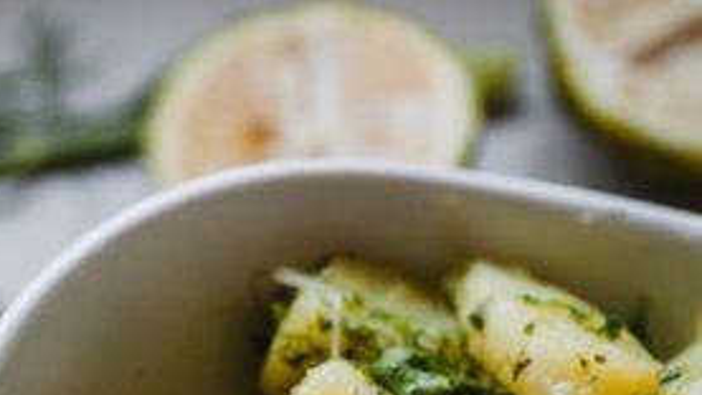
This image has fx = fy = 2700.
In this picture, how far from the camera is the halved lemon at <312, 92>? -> Around 20.8 inches.
